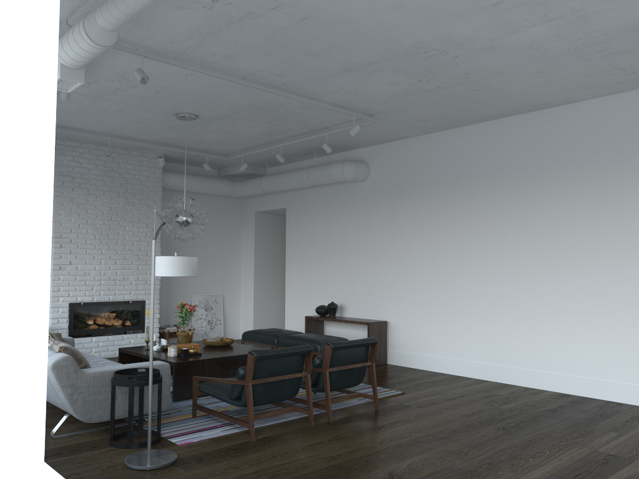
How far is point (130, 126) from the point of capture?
7326mm

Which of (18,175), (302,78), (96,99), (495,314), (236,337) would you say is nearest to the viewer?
(18,175)

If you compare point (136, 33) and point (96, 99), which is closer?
point (136, 33)

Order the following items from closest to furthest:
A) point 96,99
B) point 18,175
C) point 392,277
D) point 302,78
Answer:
1. point 18,175
2. point 302,78
3. point 96,99
4. point 392,277

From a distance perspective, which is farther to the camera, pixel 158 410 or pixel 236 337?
pixel 236 337

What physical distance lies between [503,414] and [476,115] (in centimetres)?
348

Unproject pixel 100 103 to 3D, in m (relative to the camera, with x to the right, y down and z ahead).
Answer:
(-2.51, -1.55, 6.34)

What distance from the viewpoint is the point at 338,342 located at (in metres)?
5.02

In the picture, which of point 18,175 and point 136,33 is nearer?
point 18,175

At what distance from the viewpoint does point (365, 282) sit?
8.35 meters

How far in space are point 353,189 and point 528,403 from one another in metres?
4.19

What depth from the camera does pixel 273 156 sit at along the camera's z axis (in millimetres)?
9185

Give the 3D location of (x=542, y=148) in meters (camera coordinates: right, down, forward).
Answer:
(2.59, -1.06, 6.42)

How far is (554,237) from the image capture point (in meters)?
6.27

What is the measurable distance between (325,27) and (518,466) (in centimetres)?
351

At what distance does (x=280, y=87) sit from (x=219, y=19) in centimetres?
159

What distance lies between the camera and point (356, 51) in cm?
477

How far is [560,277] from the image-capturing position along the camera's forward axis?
620 centimetres

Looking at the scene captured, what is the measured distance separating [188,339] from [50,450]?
262cm

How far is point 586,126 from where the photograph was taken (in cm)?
607

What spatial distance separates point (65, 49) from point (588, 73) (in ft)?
14.9

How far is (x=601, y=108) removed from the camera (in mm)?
5957

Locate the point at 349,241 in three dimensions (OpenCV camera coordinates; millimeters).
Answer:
(472, 34, 8635)
